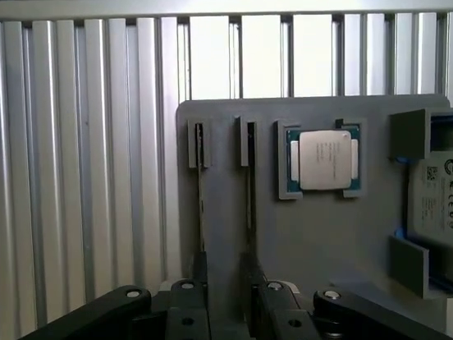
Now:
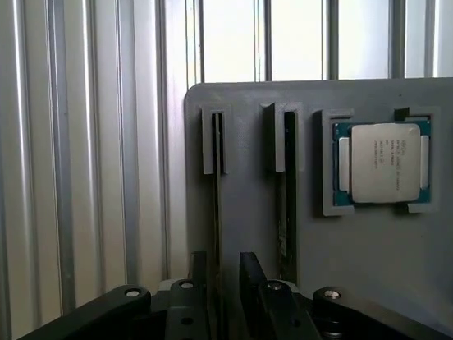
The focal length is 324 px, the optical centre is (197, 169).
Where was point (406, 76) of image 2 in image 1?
[346, 93]
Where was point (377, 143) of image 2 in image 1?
[319, 145]
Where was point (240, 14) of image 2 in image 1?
[218, 47]
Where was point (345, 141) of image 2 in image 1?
[295, 144]
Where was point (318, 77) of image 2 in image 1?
[278, 94]
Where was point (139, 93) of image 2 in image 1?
[142, 107]
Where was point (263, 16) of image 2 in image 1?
[236, 48]
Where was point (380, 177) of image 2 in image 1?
[320, 170]
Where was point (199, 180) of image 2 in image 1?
[188, 173]
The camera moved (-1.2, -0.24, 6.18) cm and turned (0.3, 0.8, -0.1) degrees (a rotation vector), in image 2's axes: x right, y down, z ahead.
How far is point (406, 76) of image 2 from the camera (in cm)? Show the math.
Same point in image 1: (346, 93)
Lens distortion: small
Without the rotation = (346, 93) rotated by (-0.3, -0.8, 0.1) degrees = (341, 96)
Disparity in x = 341 - 406 = -65 px
Pixels from centre = 341 - 197 = 144 px
Depth = (focal length · move right - pixels from centre · move ahead) / disparity = (324 · (-1.2) - 144 · 6.18) / (-65) = (-388.8 - 889.92) / (-65) = -1278.72 / (-65) = 19.7 cm
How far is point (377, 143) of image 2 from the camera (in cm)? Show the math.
Same point in image 1: (319, 145)
Lens distortion: small
Without the rotation = (319, 145) rotated by (-0.3, -0.8, 0.1) degrees = (314, 147)
Disparity in x = 314 - 377 = -63 px
Pixels from centre = 314 - 197 = 117 px
Depth = (focal length · move right - pixels from centre · move ahead) / disparity = (324 · (-1.2) - 117 · 6.18) / (-63) = (-388.8 - 723.06) / (-63) = -1111.86 / (-63) = 17.6 cm
